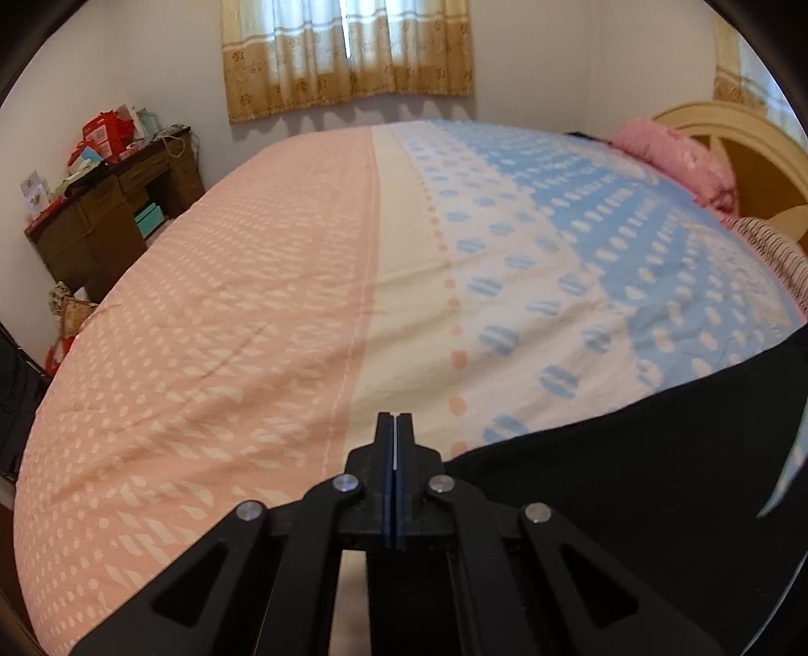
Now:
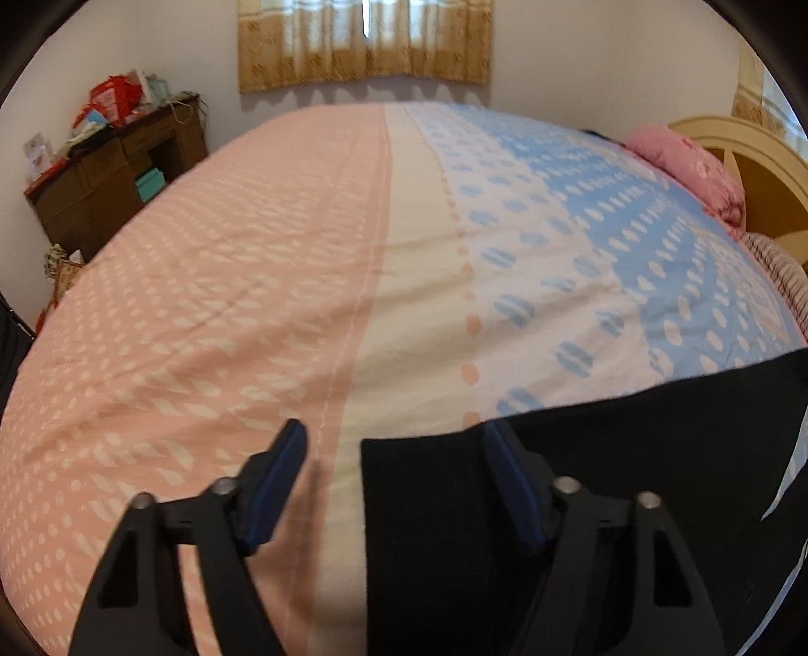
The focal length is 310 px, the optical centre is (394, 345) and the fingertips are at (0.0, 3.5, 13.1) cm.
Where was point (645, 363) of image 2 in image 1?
[633, 377]
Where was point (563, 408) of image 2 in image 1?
[548, 431]
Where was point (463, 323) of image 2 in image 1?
[449, 359]
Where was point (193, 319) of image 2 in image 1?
[202, 368]
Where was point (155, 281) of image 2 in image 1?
[162, 331]
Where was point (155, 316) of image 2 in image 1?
[167, 366]
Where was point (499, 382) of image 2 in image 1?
[486, 411]
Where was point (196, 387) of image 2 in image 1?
[211, 432]
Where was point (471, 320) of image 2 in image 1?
[457, 356]
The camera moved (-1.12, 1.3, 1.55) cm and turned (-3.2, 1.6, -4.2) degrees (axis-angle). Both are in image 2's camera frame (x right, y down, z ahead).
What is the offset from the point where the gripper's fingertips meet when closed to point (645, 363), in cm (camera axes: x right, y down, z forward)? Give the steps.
Same point in image 1: (633, 377)
Lens distortion: too large to triangulate
Depth ≈ 17.1 cm
Right of the camera ≈ 18.4 cm
Down from the camera ≈ 1.3 cm
From the fingertips = (right, down, depth) − fingertips = (18.4, 1.3, 17.1) − (0.0, 3.5, 13.1) = (18.4, -2.2, 4.0) cm
Between the fingers? no
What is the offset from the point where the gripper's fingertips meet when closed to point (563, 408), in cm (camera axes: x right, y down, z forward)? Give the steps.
Same point in image 1: (548, 431)
Lens distortion: too large to triangulate
Depth ≈ 14.3 cm
Right of the camera ≈ 8.9 cm
Down from the camera ≈ 3.3 cm
From the fingertips = (right, down, depth) − fingertips = (8.9, 3.3, 14.3) − (0.0, 3.5, 13.1) = (8.9, -0.2, 1.2) cm
Between the fingers? no
